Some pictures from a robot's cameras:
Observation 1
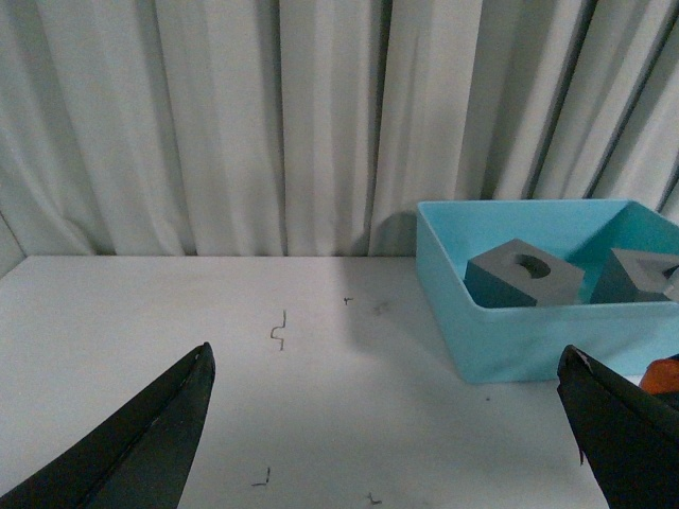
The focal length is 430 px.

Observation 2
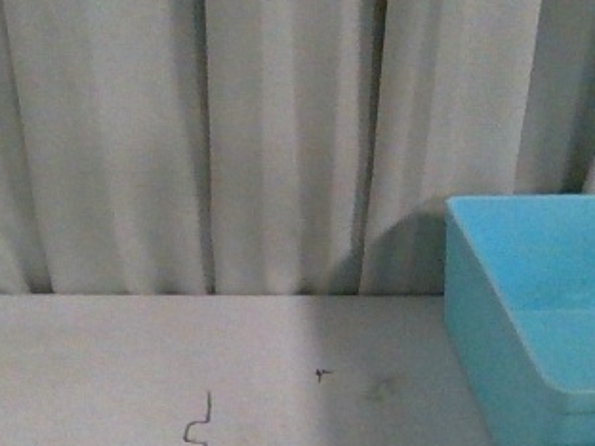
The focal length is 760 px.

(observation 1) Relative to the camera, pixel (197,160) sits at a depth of 53 centimetres.
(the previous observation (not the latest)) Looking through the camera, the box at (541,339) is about 39 centimetres away.
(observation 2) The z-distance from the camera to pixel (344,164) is 57 centimetres.
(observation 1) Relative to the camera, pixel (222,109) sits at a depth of 50 centimetres.
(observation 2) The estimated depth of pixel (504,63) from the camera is 53 centimetres.
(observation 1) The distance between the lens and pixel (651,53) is 49 centimetres.
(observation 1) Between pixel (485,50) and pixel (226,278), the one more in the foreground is pixel (485,50).
